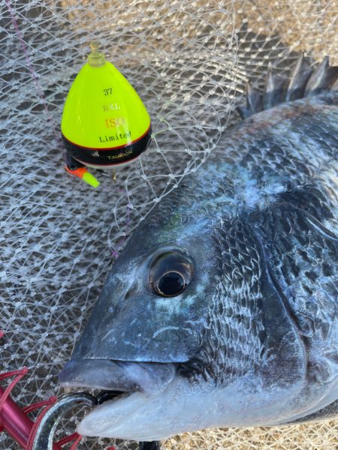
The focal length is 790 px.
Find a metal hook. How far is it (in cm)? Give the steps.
Position in the image: (56, 416)
Endpoints: (31, 449), (82, 392)
Size in the image = √((82 - 31)² + (449 - 392)²) = 76 px
Real size ≈ 2.6 cm
Distance = focal length × real size / size in the image = 790 × 2.6 / 76 = 27.0 cm
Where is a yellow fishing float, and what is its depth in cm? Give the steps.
Position in the image: (103, 120)
Endpoints: (95, 186), (97, 43)
Size in the image = √((97 - 95)² + (186 - 43)²) = 143 px
Real size ≈ 5.5 cm
Distance = focal length × real size / size in the image = 790 × 5.5 / 143 = 30.4 cm
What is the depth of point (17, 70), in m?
0.37
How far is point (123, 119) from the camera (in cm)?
30.5
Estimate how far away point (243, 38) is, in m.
0.39
